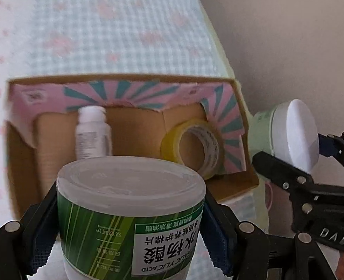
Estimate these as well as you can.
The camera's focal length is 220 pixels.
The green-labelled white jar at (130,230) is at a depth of seven centimetres.
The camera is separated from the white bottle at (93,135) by twenty-four centimetres.
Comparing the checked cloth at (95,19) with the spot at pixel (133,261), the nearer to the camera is the spot at pixel (133,261).
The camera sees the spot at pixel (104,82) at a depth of twenty-four centimetres.
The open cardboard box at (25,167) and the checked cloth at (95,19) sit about twenty-eight centimetres from each other.
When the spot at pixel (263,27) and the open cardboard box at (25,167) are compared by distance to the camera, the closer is the open cardboard box at (25,167).
